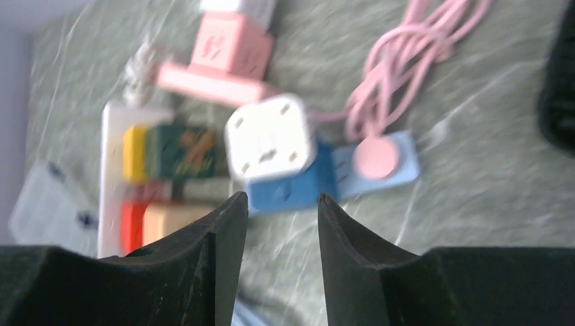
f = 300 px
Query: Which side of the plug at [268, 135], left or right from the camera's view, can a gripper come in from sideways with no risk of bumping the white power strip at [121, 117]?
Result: right
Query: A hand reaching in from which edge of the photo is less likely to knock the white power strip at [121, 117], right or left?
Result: right
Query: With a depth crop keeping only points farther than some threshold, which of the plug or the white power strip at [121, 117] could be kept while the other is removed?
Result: the white power strip
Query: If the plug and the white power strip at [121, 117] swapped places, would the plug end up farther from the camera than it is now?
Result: yes
